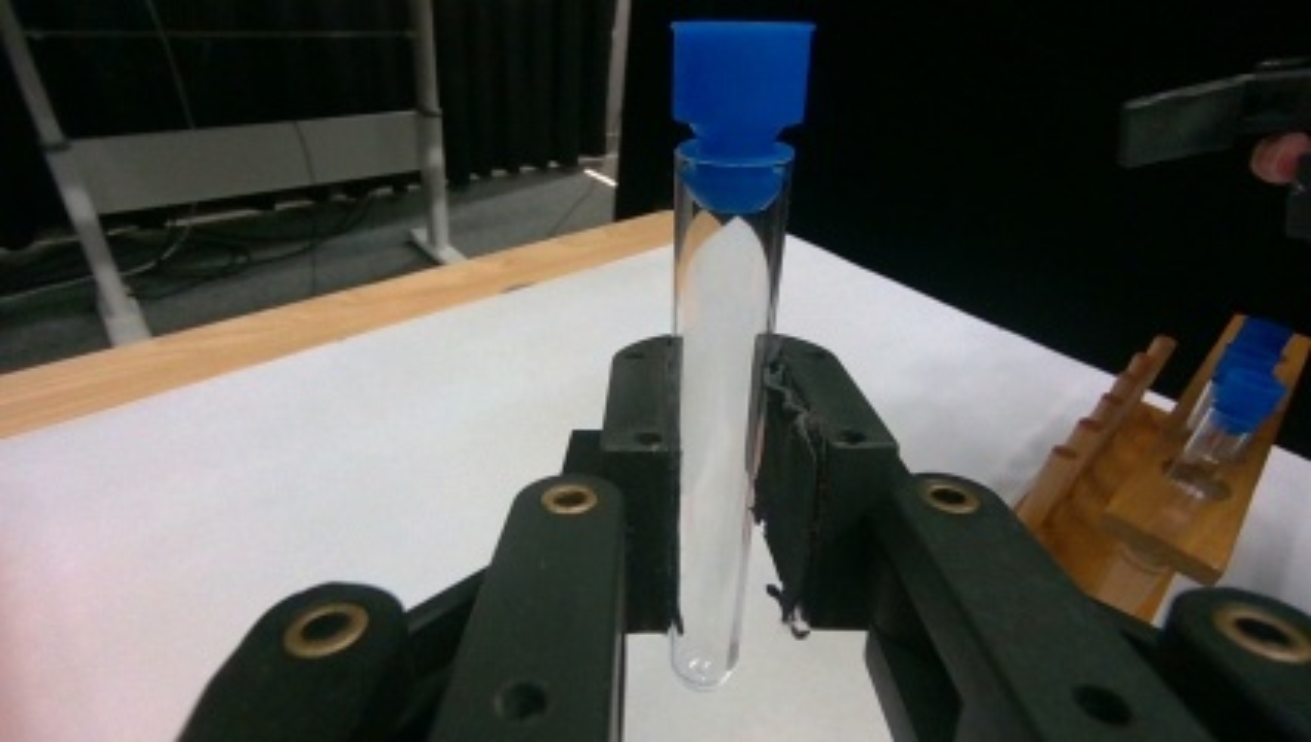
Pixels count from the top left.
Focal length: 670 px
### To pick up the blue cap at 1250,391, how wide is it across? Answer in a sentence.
Edge to edge, the blue cap at 1250,391 spans 0.017 meters.

